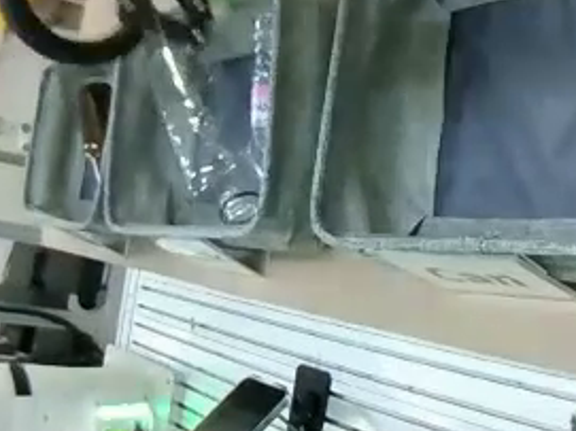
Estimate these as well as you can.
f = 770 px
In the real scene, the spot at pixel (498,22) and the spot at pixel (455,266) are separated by 19 centimeters, point to point.
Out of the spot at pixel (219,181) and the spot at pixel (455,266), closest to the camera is the spot at pixel (455,266).
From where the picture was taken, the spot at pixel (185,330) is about 108 centimeters away.
